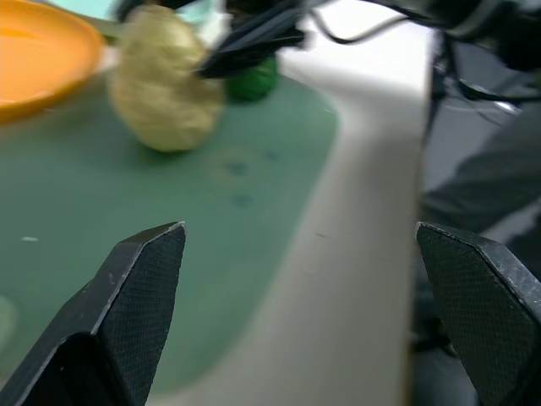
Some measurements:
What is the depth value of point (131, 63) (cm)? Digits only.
18.7

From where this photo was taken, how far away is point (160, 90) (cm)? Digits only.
19.1

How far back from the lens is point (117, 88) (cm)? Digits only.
19.7

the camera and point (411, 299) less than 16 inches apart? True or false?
true

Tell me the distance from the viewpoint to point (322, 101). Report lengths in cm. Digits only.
32.1

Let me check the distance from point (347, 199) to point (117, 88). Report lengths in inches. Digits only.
6.4

